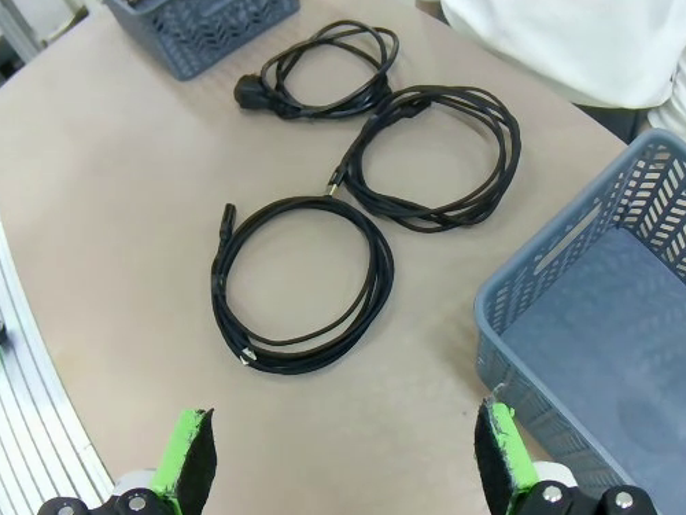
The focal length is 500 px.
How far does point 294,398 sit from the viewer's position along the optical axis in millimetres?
397

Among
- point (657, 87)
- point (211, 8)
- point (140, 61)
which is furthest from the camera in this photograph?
point (140, 61)

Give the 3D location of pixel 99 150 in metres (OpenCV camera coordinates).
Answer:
(-0.309, -0.138, 0.570)

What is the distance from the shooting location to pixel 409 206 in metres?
0.45

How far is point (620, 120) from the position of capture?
0.49 meters

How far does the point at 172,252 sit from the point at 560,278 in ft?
1.22

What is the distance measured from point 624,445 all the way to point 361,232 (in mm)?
297

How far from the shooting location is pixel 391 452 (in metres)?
0.37

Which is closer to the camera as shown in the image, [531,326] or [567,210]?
[567,210]

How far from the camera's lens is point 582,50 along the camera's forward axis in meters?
0.45

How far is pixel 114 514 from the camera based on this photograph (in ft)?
0.28

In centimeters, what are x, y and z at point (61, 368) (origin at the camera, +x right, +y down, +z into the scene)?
(-29.1, 11.1, 44.5)

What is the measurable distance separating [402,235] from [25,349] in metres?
0.57

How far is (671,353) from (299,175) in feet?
1.28

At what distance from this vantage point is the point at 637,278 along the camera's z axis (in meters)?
0.39

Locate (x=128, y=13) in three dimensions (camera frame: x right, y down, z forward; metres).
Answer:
(-0.252, -0.290, 0.499)

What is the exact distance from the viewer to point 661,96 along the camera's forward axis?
43.7cm

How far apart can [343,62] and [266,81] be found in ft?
0.31

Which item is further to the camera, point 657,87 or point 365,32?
point 365,32

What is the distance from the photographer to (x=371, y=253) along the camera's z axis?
43.2 cm

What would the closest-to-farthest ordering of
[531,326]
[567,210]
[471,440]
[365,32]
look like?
[567,210]
[471,440]
[531,326]
[365,32]

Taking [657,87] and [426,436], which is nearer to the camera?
[426,436]

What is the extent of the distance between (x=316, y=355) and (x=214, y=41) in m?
0.42
